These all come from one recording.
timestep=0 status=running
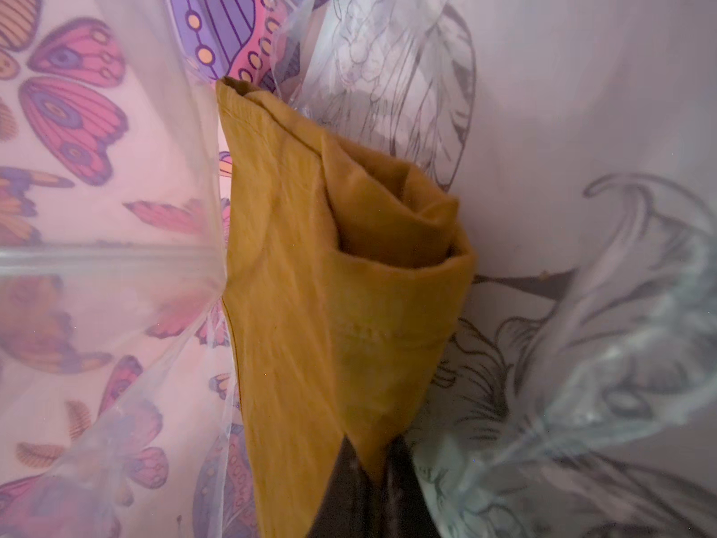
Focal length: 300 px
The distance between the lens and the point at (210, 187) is sixteen inches.
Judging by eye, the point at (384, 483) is three inches from the camera.
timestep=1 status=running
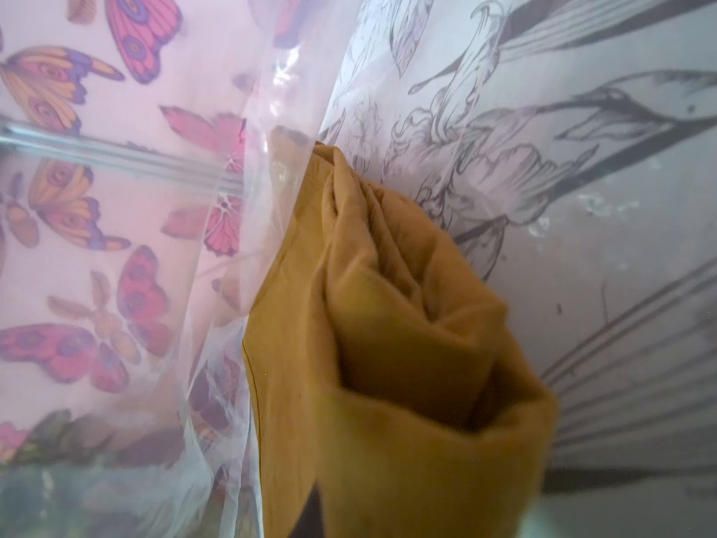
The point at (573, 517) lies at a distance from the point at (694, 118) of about four inches.
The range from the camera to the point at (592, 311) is three inches.
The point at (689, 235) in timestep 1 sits three inches from the camera.
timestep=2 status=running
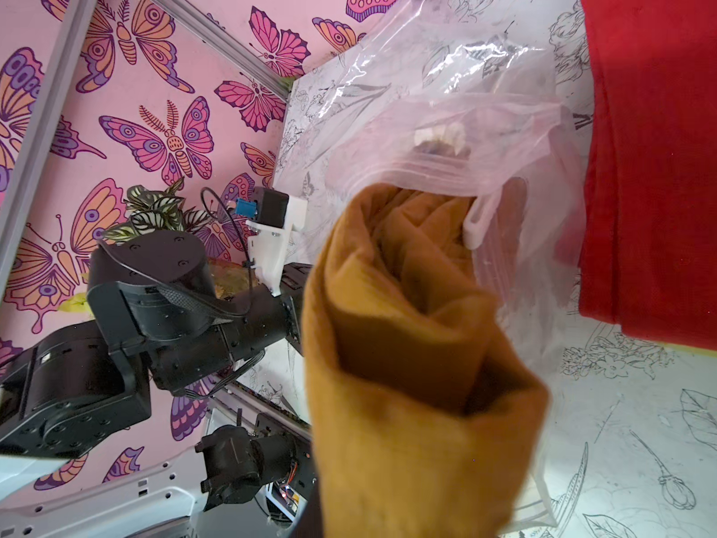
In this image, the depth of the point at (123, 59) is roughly twenty-four inches.
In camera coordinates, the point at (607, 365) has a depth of eleven inches.
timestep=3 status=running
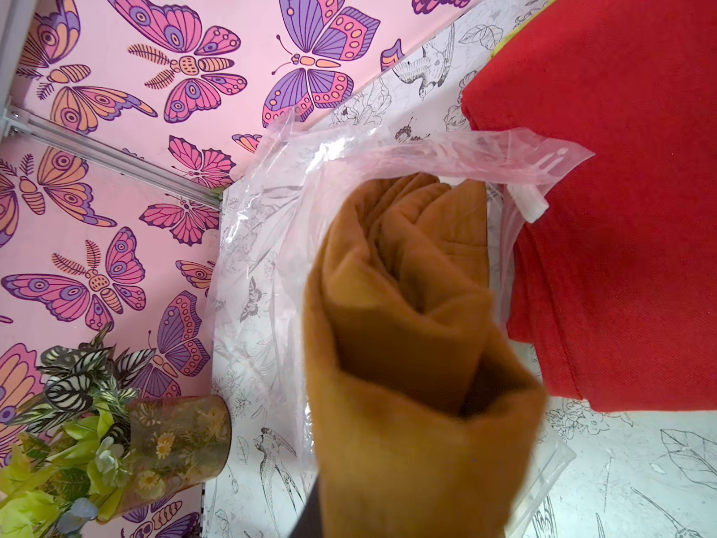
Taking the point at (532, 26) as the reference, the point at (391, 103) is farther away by eleven inches.
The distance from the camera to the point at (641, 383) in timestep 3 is seven inches.
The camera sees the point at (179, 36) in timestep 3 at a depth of nineteen inches.
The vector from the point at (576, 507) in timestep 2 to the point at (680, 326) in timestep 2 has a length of eight inches.
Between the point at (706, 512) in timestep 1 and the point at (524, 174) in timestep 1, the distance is four inches.
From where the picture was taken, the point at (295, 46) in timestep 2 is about twenty-eight inches away.
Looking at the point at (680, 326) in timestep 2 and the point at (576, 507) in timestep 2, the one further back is the point at (576, 507) in timestep 2.
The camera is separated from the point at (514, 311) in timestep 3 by nine inches.
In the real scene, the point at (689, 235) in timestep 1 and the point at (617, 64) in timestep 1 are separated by two inches, point to point.
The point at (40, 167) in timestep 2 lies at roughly twenty inches from the camera.
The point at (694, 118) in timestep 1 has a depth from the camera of three inches.
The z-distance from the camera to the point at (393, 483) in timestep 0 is three inches.
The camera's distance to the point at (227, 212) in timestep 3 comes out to thirty inches.
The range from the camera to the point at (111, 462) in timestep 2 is twenty-five inches.
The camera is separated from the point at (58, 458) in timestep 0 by sixteen inches.
